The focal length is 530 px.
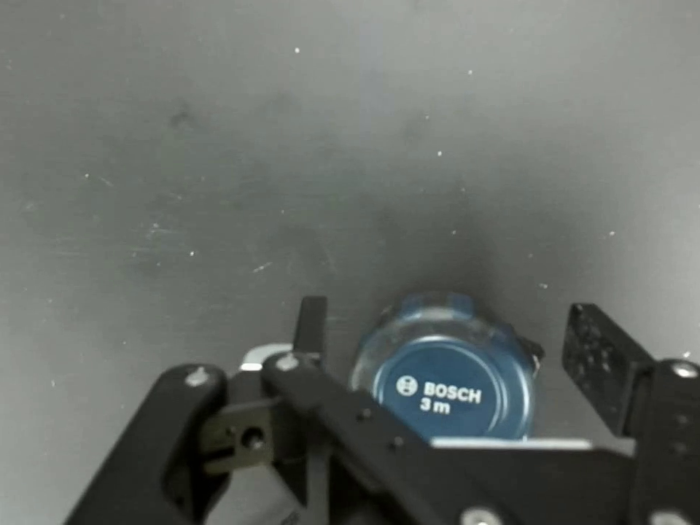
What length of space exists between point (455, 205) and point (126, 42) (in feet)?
0.47

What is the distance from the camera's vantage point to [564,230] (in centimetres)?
19.2

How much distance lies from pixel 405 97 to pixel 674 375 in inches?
5.02

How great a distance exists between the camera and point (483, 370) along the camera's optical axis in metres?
0.16

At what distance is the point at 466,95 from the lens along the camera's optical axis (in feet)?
0.63

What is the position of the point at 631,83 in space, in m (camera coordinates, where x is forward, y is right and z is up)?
(0.183, 0.096, 0.061)

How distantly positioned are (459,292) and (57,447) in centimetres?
18.9

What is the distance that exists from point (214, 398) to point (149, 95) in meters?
0.15

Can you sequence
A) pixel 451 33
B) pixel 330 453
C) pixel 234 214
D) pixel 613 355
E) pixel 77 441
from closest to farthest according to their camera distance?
pixel 330 453, pixel 613 355, pixel 451 33, pixel 234 214, pixel 77 441

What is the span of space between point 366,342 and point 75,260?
13.2cm

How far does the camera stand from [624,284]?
7.51 inches

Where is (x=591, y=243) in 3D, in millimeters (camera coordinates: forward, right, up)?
(191, 86, 7)

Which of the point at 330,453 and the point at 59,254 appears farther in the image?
the point at 59,254

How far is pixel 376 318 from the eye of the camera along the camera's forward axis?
0.682 ft

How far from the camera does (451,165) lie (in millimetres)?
197

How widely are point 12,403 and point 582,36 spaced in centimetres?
27.6

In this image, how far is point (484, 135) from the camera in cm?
19.3

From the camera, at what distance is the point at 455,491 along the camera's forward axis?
2.90 inches

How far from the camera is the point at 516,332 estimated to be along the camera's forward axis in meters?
0.20

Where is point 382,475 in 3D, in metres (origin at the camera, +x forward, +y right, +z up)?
(0.080, 0.005, -0.032)

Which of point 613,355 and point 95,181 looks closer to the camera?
point 613,355

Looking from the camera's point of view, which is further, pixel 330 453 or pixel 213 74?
pixel 213 74

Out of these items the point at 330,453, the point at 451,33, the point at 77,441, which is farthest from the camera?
the point at 77,441
